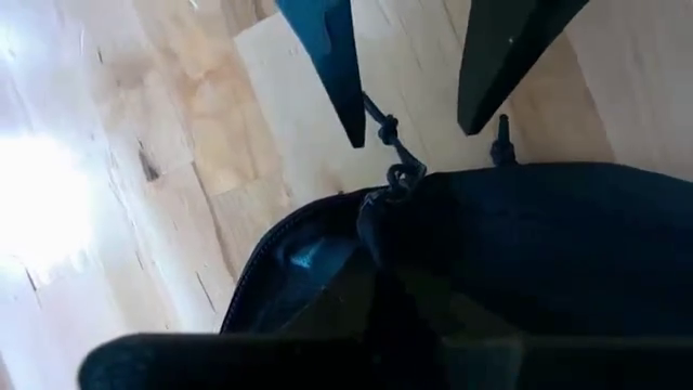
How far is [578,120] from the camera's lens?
0.14m

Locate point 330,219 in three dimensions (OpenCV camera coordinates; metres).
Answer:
(-0.008, 0.008, 0.142)

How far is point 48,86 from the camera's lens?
0.19 meters

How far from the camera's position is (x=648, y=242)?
0.412 ft

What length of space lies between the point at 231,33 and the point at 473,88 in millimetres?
124

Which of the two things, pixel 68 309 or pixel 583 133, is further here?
pixel 68 309

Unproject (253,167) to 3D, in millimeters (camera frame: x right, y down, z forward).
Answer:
(-46, -15, 170)

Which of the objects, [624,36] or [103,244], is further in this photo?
[103,244]

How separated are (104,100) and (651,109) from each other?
25.3 centimetres

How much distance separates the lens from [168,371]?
34 mm

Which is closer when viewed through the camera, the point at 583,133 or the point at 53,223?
the point at 583,133

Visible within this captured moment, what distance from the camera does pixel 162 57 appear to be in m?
0.18

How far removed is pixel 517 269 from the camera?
134mm

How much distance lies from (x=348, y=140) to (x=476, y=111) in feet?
0.23

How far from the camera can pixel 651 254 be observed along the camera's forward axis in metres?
0.12

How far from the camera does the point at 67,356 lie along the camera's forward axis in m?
0.20

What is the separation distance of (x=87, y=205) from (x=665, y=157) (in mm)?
274
